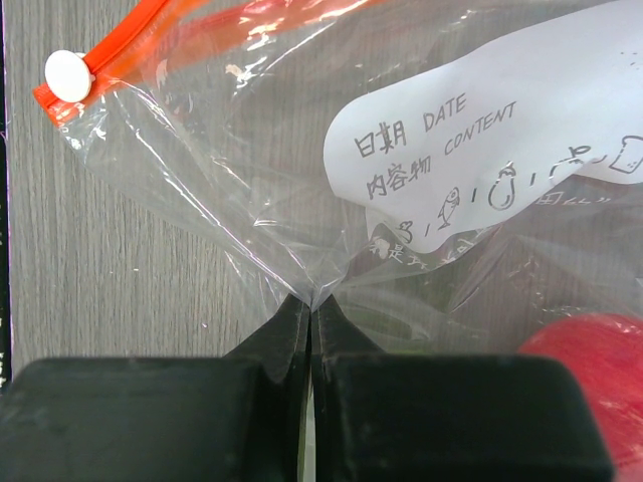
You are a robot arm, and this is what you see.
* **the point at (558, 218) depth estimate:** 17.7cm.
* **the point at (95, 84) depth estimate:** 18.6cm.
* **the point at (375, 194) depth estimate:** 18.0cm.
